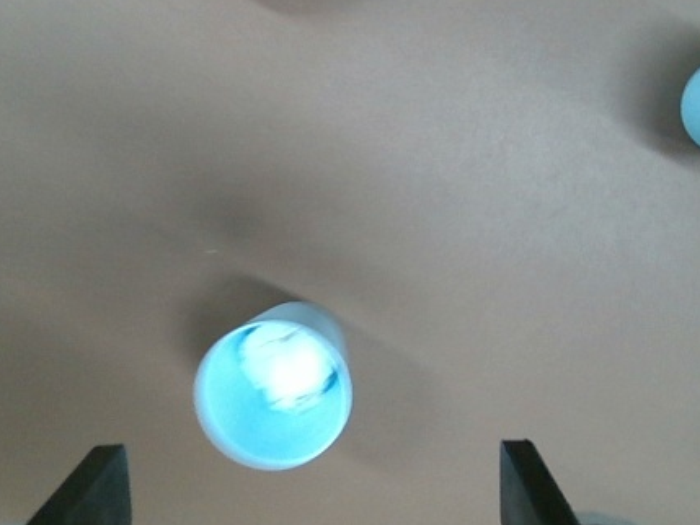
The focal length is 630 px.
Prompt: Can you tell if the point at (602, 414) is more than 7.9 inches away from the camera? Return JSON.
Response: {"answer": true}

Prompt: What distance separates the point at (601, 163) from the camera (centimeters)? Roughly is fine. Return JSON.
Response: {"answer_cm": 36}

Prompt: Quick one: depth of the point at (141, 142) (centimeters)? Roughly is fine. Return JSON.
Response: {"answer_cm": 38}

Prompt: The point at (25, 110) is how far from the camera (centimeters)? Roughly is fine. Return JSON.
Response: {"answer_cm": 38}

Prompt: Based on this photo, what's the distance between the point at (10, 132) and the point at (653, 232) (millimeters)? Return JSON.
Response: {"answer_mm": 394}

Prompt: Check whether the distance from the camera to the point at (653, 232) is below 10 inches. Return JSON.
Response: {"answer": false}

